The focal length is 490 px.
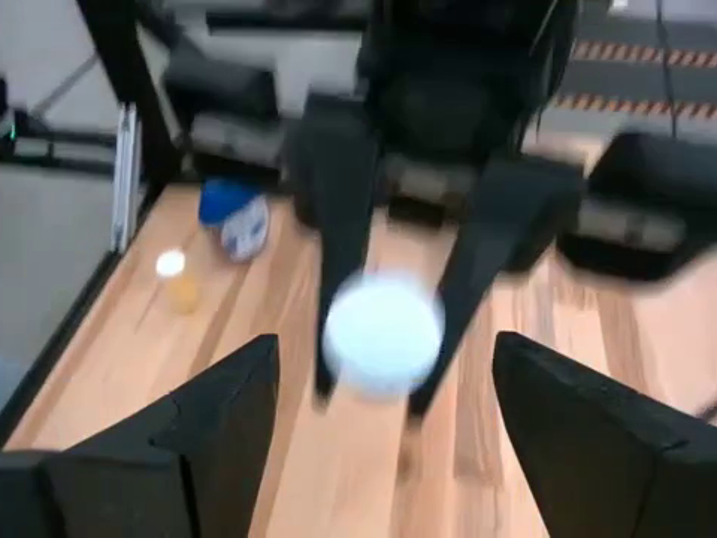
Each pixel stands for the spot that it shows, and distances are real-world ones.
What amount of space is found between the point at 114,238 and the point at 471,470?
43.4 centimetres

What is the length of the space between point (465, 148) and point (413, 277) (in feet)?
1.14

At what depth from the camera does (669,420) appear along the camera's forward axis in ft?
0.22

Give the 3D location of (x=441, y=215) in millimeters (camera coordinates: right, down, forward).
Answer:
(30, -19, 175)

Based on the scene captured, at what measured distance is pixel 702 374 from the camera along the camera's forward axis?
43.2cm

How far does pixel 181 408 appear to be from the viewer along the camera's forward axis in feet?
0.23

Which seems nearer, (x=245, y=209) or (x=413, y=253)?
(x=245, y=209)

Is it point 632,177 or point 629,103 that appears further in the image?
point 629,103

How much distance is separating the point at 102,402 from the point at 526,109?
412mm

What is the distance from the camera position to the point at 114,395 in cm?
41.4

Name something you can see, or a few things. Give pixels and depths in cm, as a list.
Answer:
- cap (383, 332): 10.7 cm

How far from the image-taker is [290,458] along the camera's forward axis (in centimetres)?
38.3

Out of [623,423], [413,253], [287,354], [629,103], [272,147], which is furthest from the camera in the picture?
[629,103]

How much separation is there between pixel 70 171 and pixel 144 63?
0.676 feet

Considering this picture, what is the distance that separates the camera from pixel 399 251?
0.53m

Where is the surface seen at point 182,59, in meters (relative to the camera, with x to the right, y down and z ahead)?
(-0.057, -0.068, 0.154)

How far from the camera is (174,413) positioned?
0.219 feet

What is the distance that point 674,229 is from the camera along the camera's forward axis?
15.3 cm
